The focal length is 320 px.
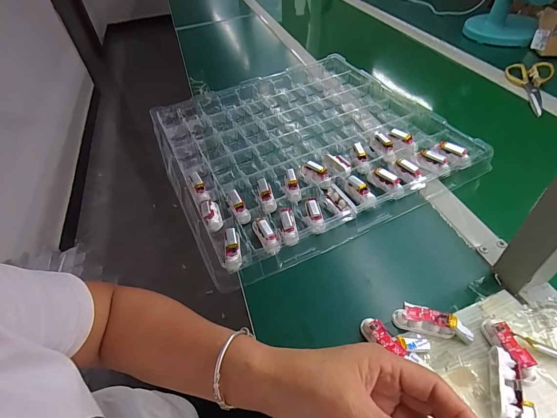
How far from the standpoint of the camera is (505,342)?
31.6cm

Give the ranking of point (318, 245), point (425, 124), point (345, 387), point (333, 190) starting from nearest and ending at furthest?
point (345, 387)
point (318, 245)
point (333, 190)
point (425, 124)

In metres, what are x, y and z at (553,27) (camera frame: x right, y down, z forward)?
(0.621, -0.412, 0.719)

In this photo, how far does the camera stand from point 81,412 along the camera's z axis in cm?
24.3

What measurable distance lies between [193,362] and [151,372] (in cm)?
6.0

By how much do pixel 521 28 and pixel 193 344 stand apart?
106.9 cm

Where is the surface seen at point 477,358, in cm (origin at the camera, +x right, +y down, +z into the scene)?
(20.3, 15.2, 32.5)

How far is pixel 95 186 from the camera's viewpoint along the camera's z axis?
171.1 cm

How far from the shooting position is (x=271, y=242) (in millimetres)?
421

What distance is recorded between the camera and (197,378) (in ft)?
0.912

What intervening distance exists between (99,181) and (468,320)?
1.852 meters

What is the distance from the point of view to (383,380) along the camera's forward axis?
221 mm

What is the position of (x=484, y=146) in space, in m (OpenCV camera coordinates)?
(0.323, -0.098, 0.497)

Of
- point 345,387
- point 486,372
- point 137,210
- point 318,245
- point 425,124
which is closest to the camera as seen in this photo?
point 345,387

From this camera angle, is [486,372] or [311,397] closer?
[311,397]

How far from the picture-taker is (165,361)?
286 mm

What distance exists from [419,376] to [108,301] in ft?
0.962

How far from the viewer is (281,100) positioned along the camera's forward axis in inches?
27.97

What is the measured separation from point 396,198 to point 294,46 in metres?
0.826

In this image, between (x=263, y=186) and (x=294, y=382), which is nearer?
(x=294, y=382)

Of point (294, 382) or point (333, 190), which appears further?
point (333, 190)

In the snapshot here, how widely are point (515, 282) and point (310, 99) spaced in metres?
0.503

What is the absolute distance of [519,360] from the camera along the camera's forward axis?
304 millimetres
